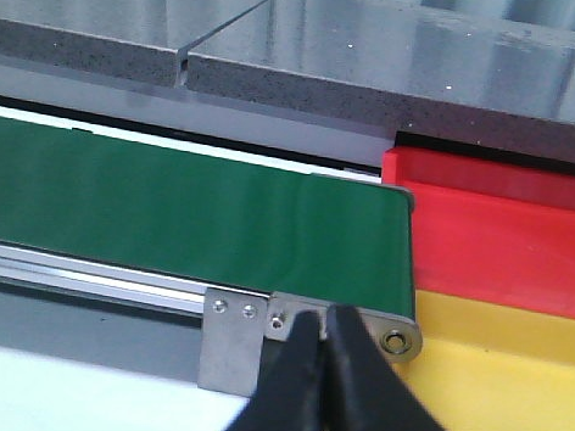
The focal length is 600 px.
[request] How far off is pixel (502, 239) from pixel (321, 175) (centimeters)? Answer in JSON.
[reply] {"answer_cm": 19.6}
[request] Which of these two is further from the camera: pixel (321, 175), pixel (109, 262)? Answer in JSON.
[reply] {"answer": "pixel (321, 175)"}
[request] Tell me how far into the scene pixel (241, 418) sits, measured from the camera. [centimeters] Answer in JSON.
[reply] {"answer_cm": 7.9}
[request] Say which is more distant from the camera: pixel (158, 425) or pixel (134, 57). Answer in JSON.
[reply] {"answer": "pixel (134, 57)"}
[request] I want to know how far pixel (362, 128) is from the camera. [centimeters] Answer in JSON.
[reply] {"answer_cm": 60.0}
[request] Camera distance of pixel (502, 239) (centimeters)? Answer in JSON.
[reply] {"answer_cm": 53.1}
